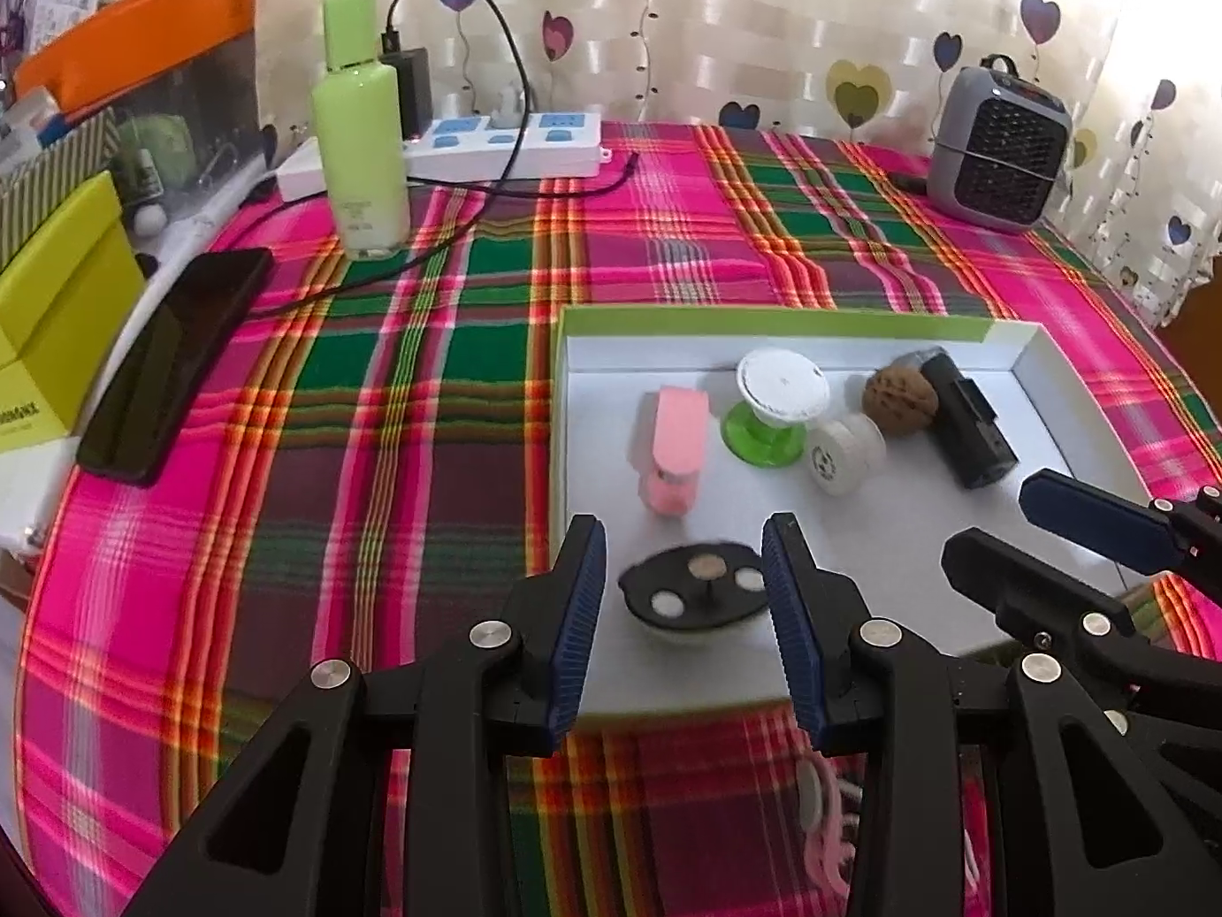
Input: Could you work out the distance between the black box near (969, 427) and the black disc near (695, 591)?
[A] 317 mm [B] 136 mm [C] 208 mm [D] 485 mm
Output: B
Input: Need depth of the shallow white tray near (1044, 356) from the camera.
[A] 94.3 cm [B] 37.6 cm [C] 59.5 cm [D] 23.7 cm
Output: D
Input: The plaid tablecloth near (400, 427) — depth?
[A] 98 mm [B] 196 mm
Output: B
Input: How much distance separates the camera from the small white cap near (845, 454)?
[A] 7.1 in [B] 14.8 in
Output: A
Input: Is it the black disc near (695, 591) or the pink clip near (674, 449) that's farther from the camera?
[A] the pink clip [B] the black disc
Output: A
